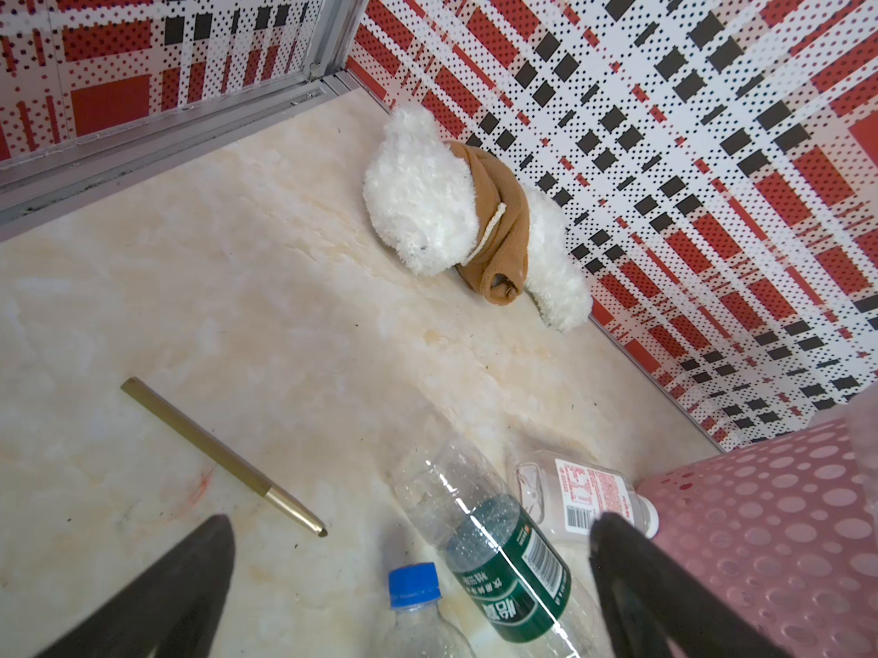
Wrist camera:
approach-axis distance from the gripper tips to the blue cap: 68mm
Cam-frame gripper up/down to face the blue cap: down
